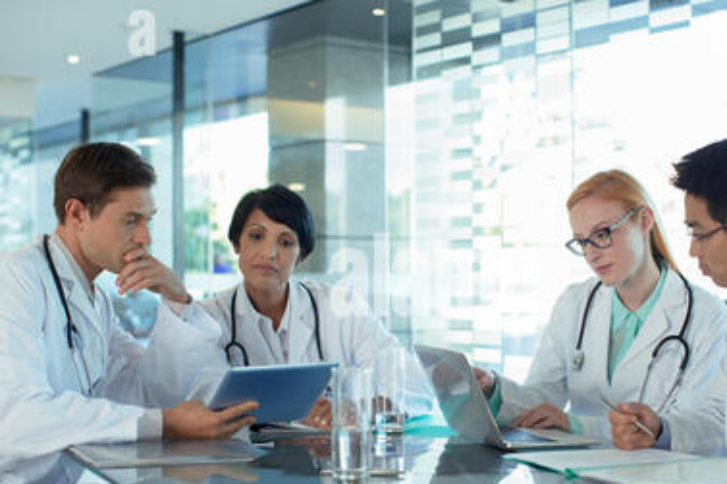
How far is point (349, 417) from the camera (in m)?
1.680
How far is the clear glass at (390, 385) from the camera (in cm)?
225.6
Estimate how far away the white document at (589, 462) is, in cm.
190.8
